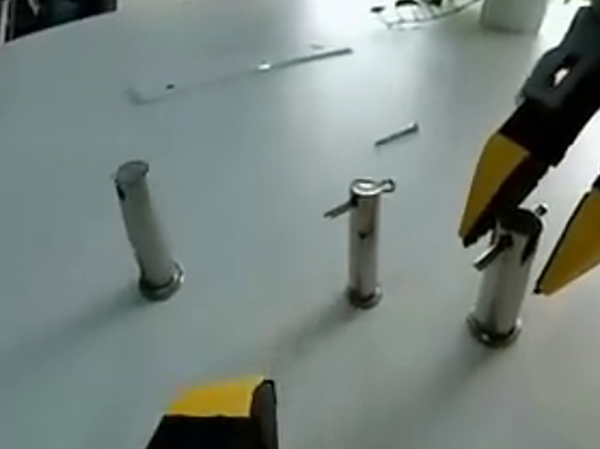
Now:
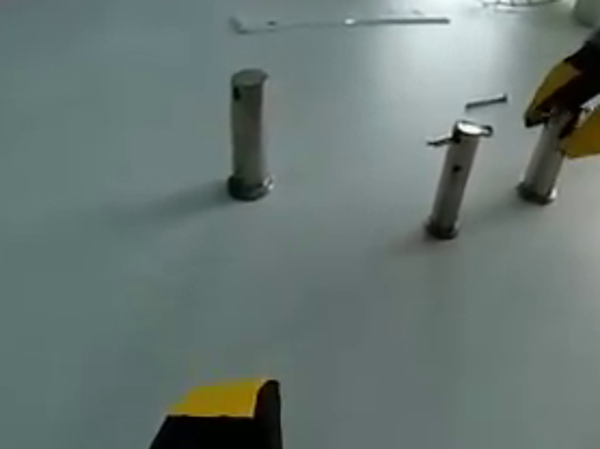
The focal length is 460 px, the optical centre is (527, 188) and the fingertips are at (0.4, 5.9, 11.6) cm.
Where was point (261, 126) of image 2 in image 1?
[154, 221]
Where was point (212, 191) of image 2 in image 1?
[123, 295]
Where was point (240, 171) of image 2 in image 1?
[145, 271]
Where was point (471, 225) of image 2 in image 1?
[391, 285]
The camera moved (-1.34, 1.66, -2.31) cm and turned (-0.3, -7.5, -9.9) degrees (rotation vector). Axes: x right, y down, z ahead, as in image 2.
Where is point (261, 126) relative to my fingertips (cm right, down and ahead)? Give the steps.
In image 1: (154, 221)
Lens distortion: noticeable, but triangulation still works here
Without the rotation = (154, 221) rotated by (0.3, 7.5, 9.9) degrees = (245, 162)
Shift in y = 162 - 126 = 36 px
Pixels from centre = 162 - 188 = -26 px
Depth = (focal length · move down - pixels from centre · move ahead) / shift = (460 · 1.66 - (-26) · (-2.31)) / 36 = (763.6 - 60.06) / 36 = 703.54 / 36 = 19.5 cm
Right of the camera ≈ -12.9 cm
Down from the camera ≈ -3.0 cm
From the fingertips = (right, down, depth) - fingertips = (-12.9, -3.0, 19.5) - (0.4, 5.9, 11.6) = (-13.3, -8.9, 7.9) cm
Between the fingers? no
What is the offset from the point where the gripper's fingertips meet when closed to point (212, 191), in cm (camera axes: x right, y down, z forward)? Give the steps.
In image 1: (123, 295)
Lens distortion: too large to triangulate
Depth ≈ 20.4 cm
Right of the camera ≈ -16.9 cm
Down from the camera ≈ 0.1 cm
From the fingertips = (right, down, depth) - fingertips = (-16.9, 0.1, 20.4) - (0.4, 5.9, 11.6) = (-17.3, -5.8, 8.8) cm
Between the fingers? no
